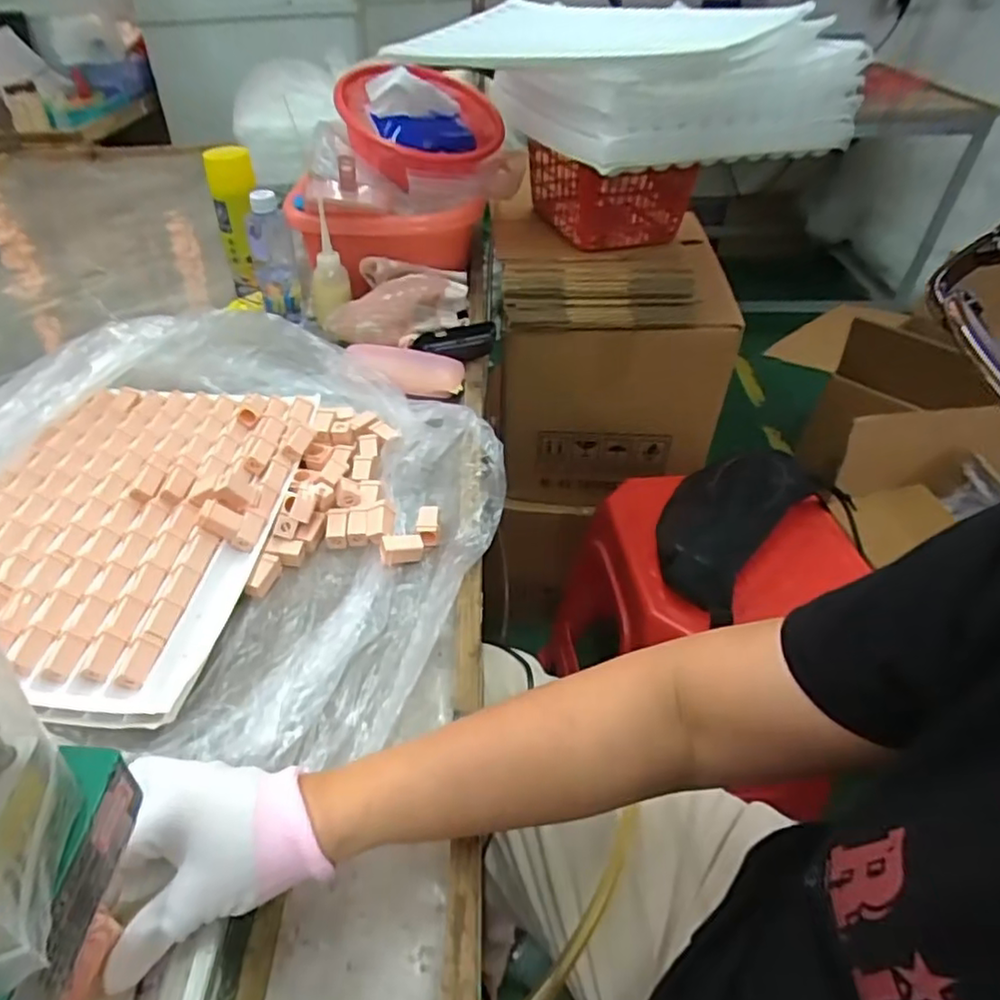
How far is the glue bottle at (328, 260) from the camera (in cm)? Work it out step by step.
Edges: (322, 199), (322, 326)
True size ≈ 16.9 cm
Size in the image = 326 - 199 = 127 px
Focal length ≈ 640 px
Depth = focal length · true size / size in the image = 640 · 16.9 / 127 = 85.2 cm
